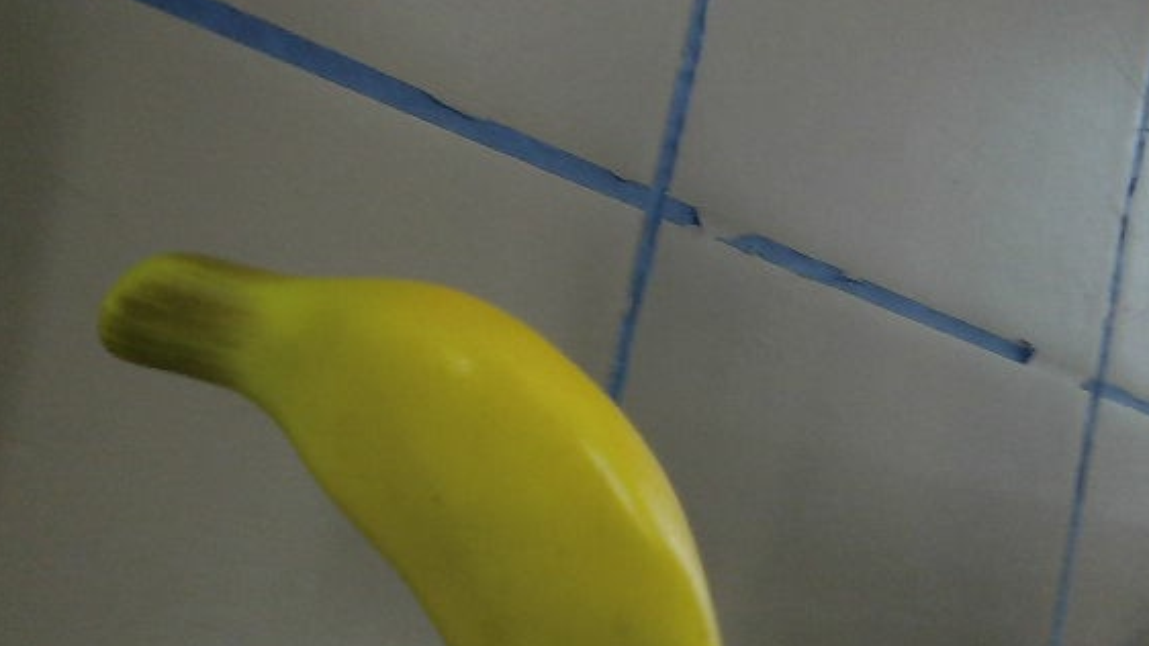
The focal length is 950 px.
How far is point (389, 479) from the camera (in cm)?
12.4
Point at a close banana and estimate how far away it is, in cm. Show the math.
Location: (495, 477)
Edges: (380, 551), (570, 362)
Apparent size = √((570 - 380)² + (551 - 362)²) = 268 px
True size ≈ 3.6 cm
Distance from the camera = focal length · true size / apparent size = 950 · 3.6 / 268 = 12.8 cm
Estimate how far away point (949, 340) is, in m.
0.405
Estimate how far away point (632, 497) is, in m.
0.124
